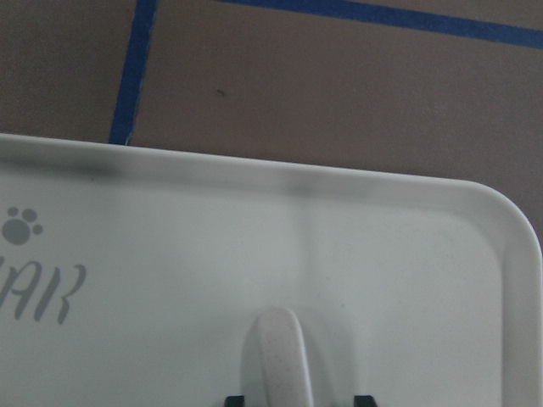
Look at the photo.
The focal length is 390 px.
In this picture, how far from the camera is pixel (264, 376)? A rough figure will do.
Answer: 16 centimeters
What's the depth of pixel (356, 360) in this frame? A rough figure will do.
Answer: 16 centimeters
Roughly how far is pixel (126, 195) from pixel (498, 270) in the actual scene? A rough figure will do.
Answer: 16 centimeters
I want to know how far pixel (498, 270) is from the camera. A rough figure will do.
Answer: 17 centimeters
Depth reading at pixel (56, 91)? A rough figure will do.
Answer: 18 centimeters
Given 9 centimeters, is pixel (126, 195) nearer the camera than that?
Answer: No
How far into the scene is pixel (8, 197), counting from the camera? A rough figure will do.
Answer: 16 centimeters
